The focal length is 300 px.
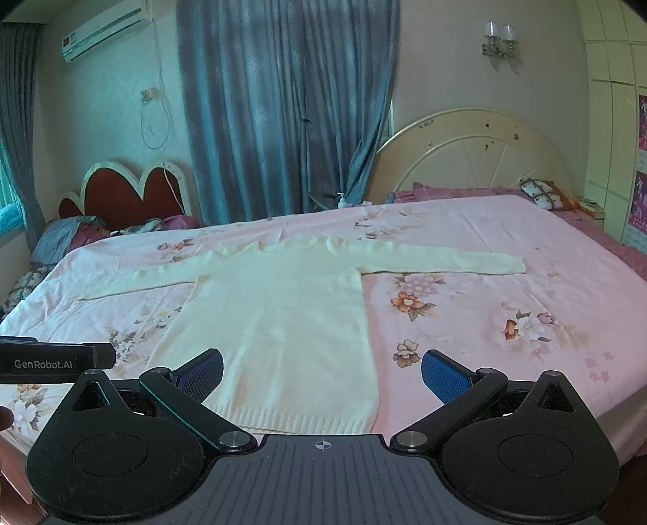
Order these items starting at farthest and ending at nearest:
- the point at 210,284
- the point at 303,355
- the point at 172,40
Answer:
the point at 172,40 → the point at 210,284 → the point at 303,355

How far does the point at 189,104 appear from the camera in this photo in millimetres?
1593

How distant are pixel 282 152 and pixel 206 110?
59.0 cm

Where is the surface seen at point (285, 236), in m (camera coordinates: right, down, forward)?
(-0.106, -0.120, 0.831)

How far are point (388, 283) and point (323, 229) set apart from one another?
337mm

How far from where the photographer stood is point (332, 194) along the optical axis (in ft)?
6.456

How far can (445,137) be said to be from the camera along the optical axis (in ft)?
5.792

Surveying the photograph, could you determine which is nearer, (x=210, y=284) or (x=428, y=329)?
(x=428, y=329)

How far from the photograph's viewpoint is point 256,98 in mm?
1629

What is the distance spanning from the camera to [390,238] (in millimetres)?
764

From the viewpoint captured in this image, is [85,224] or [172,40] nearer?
[172,40]

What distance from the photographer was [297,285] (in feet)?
1.994

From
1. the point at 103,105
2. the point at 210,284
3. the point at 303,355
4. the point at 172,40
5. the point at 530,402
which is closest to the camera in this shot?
the point at 530,402

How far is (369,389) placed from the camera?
0.365 meters

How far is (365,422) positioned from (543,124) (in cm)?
255.3

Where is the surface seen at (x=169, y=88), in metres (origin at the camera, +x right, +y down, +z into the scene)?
(-1.082, -1.337, 1.595)

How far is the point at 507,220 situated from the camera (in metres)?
0.776

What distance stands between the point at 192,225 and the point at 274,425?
192.7cm

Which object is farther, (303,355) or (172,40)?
(172,40)

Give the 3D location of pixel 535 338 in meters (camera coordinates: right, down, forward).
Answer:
(0.337, 0.095, 0.387)

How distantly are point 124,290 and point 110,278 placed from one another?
12.6cm

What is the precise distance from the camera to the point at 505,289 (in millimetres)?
509

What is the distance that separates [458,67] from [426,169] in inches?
32.09
